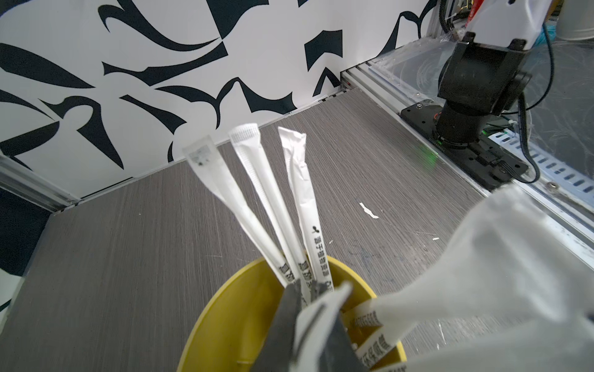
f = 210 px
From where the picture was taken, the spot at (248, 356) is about 15 centimetres away.
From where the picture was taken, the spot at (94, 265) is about 34 centimetres away.
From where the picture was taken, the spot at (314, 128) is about 45 centimetres away.
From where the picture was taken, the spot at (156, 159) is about 51 centimetres away.
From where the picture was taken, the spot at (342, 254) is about 28 centimetres away.
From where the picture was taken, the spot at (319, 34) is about 48 centimetres away.
